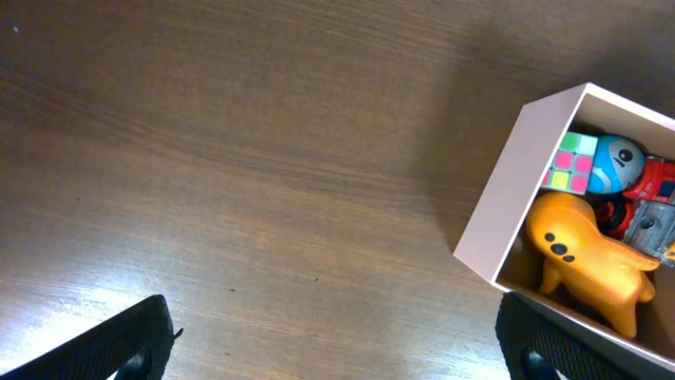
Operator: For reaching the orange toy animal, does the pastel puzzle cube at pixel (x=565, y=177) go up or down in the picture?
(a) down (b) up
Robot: a
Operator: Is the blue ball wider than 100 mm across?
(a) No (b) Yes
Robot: a
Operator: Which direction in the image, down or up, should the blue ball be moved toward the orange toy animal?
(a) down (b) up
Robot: a
